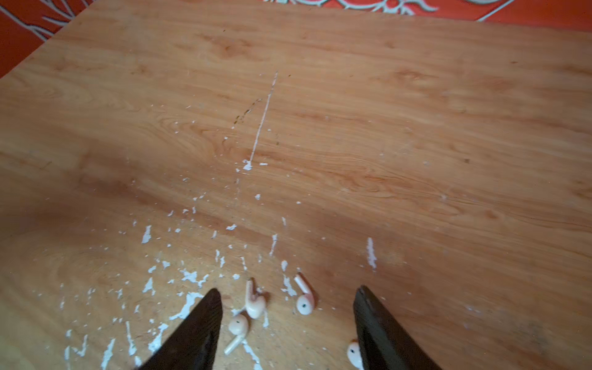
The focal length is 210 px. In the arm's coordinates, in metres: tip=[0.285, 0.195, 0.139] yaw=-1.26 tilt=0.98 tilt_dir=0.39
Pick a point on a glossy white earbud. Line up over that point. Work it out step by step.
Glossy white earbud: pixel (239, 324)
Going straight down, the gripper lands at: (301, 300)
Offset right in the picture ≈ -0.060 m
Offset up in the picture ≈ -0.019 m
Picture right, in the arm's axes = (cos(yaw), sin(yaw)) = (cos(-1.26), sin(-1.26)) = (0.306, -0.952)
Picture up, in the arm's axes = (-sin(yaw), cos(yaw)) = (0.952, 0.306)
Move = offset right · picture right + offset up · picture up = -0.060 · (0.306, -0.952) + (-0.019) · (0.952, 0.306) = (-0.036, 0.051) m
Target = tip + move = (0.285, 0.195) + (-0.036, 0.051) = (0.249, 0.246) m
Distance to move = √((-0.036)² + 0.051²) = 0.062 m
Lined up to begin with (within 0.02 m)? 0.062 ≥ 0.02, so no
